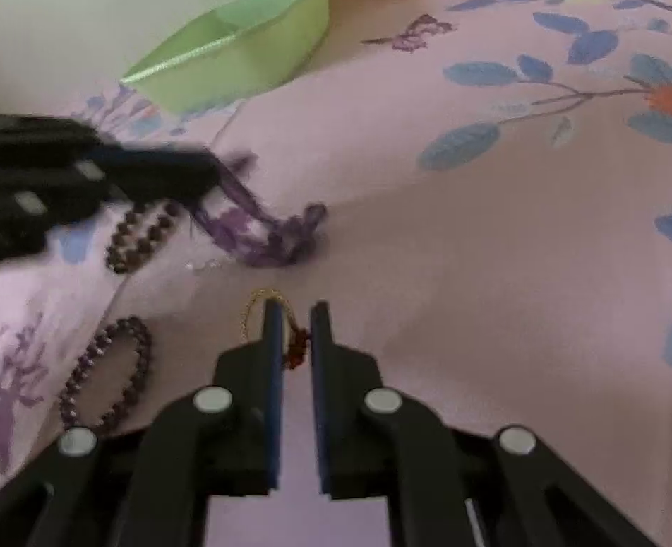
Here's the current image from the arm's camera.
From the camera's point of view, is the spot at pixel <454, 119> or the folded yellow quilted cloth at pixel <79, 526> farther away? There isn't a folded yellow quilted cloth in this view.
Depth of the spot at pixel <458, 420> from the viewer? I need it in mm. Approximately 117mm.
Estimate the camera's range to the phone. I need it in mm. This photo doesn't show any phone.
Let me know the depth of the pink cloth at pixel <498, 263>. I need it in mm. Roughly 143mm.
green box visible? (Y/N) Y
What's the range from the camera to the spot at pixel <519, 323>? I need it in mm. It's about 127mm away.
